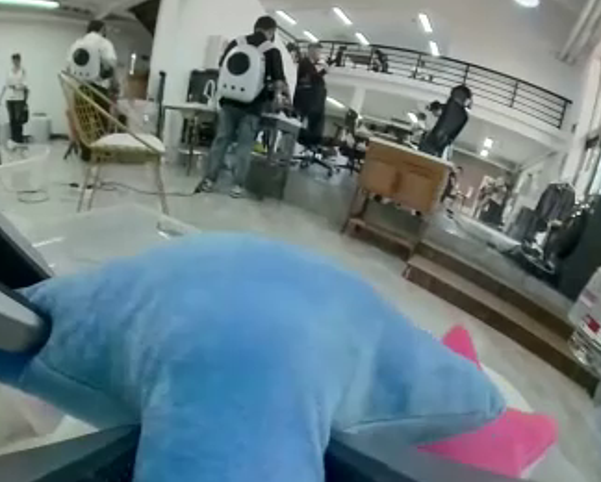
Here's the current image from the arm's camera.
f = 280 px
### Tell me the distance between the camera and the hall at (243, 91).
7.1 feet.

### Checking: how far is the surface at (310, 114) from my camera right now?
11.1 feet.

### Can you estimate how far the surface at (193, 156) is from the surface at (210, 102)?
2.4 feet.

